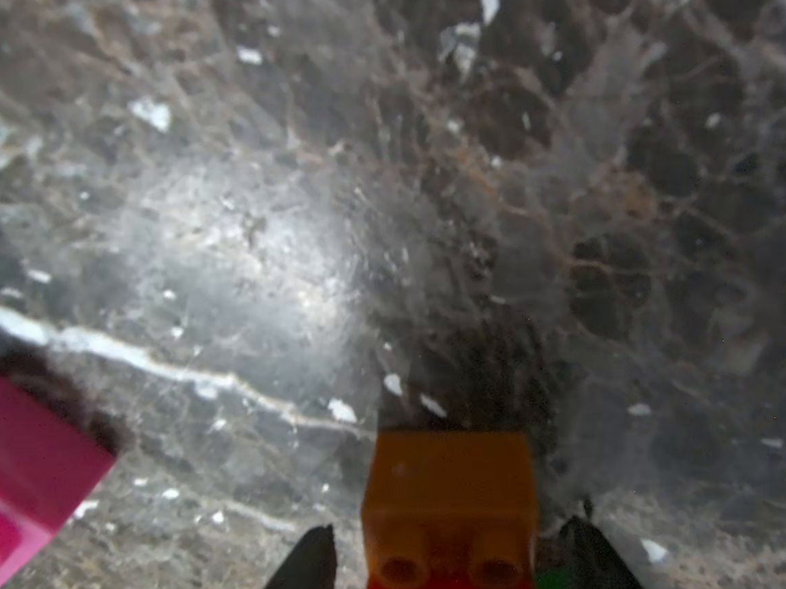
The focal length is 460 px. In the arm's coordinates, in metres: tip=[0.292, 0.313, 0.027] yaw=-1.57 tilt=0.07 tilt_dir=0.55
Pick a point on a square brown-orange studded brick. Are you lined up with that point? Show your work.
Square brown-orange studded brick: pixel (451, 477)
Where the gripper would land: (446, 550)
Offset right in the image ≈ 0.001 m
Offset up in the image ≈ 0.020 m
Image right, in the arm's axes = (cos(yaw), sin(yaw)) = (cos(-1.57), sin(-1.57)) = (0.001, -1.000)
Image up, in the arm's axes = (-sin(yaw), cos(yaw)) = (1.000, 0.001)
Move = offset right × image right + offset up × image up = 0.001 × (0.001, -1.000) + 0.020 × (1.000, 0.001) = (0.020, -0.001) m
New position = tip + move = (0.292, 0.313) + (0.020, -0.001) = (0.312, 0.312) m
Distance to move = √(0.020² + (-0.001)²) = 0.02002 m
Lined up (within 0.02 m)? 0.02002 ≥ 0.02, so no
